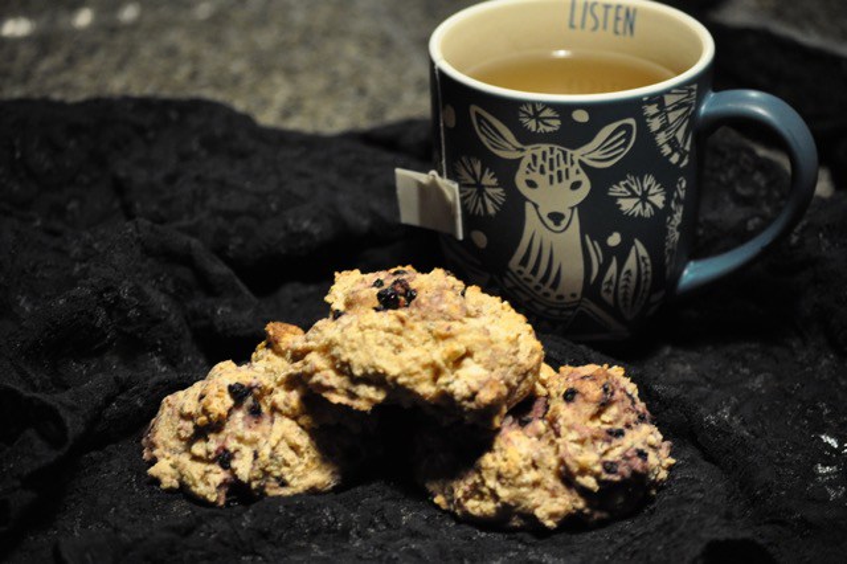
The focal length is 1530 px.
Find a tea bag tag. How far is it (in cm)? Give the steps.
Pixel: (429, 201)
Opposite edges: (395, 174), (461, 228)
Apparent size = √((461 − 395)² + (228 − 174)²) = 85 px
Physical size ≈ 2.9 cm
Depth = focal length × physical size ÷ apparent size = 1530 × 2.9 ÷ 85 = 52.2 cm
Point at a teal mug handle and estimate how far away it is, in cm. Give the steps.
Pixel: (798, 188)
Opposite edges: (729, 273), (777, 98)
Apparent size = √((777 − 729)² + (273 − 98)²) = 181 px
Physical size ≈ 5.9 cm
Depth = focal length × physical size ÷ apparent size = 1530 × 5.9 ÷ 181 = 49.9 cm
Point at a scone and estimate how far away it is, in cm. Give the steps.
Pixel: (553, 456)
Opposite edges: (426, 487), (657, 429)
Apparent size = √((657 − 426)² + (487 − 429)²) = 238 px
Physical size ≈ 6.8 cm
Depth = focal length × physical size ÷ apparent size = 1530 × 6.8 ÷ 238 = 43.7 cm
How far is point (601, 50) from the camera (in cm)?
54.3
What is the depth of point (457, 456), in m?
0.445
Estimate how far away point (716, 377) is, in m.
0.521
